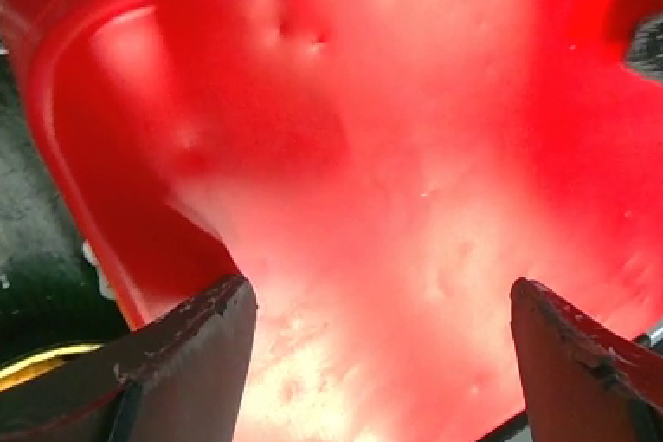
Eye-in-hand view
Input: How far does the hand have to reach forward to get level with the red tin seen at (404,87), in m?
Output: Along the gripper's pointing direction, the red tin seen at (404,87) lies ahead of the fingertips by 0.029 m.
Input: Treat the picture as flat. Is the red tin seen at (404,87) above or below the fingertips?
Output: The red tin seen at (404,87) appears above the fingertips in the picture.
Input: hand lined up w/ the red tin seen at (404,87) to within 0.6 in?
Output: no
